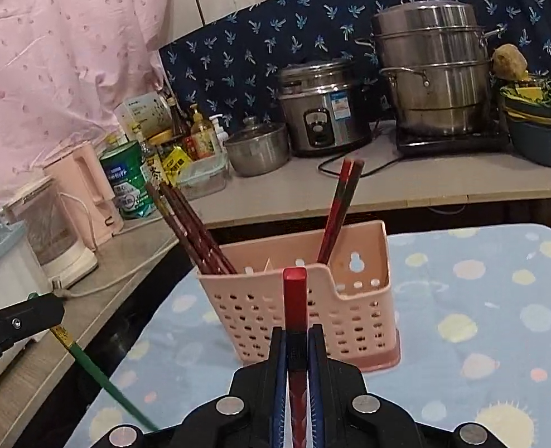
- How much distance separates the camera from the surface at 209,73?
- 48.7 inches
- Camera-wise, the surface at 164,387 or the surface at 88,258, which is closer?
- The surface at 164,387
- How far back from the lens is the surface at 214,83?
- 49.6 inches
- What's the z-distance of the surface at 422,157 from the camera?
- 30.4 inches
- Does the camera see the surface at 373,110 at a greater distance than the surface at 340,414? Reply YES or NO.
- YES
